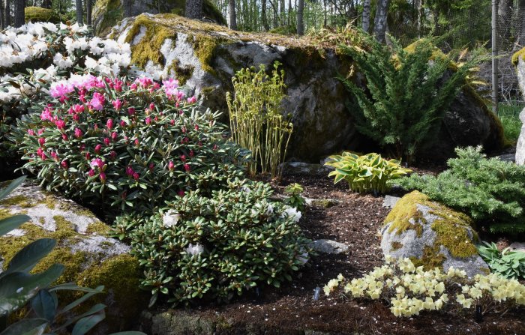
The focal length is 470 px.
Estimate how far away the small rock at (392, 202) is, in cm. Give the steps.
Edge pixels: (383, 198), (400, 198)
Physical size: about 15.0 cm
Size in pixels = 400 - 383 = 17 px
Distance = focal length * physical size / size in pixels = 470 * 15.0 / 17 = 414.7 cm
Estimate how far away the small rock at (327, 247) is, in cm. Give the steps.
Edge pixels: (310, 244), (347, 248)
Physical size: about 27.8 cm
Size in pixels = sqrt((347 - 310)^2 + (248 - 244)^2) = 37 px
Distance = focal length * physical size / size in pixels = 470 * 27.8 / 37 = 353.1 cm
